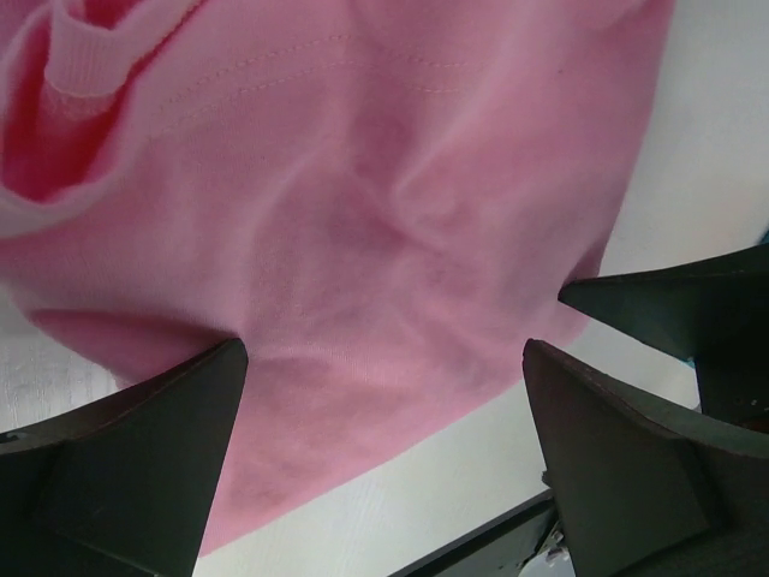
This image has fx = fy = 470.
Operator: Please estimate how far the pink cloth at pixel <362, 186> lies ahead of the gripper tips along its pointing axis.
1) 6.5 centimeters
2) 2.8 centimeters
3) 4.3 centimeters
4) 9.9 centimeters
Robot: 3
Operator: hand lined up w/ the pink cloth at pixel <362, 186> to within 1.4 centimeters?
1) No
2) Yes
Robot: 1
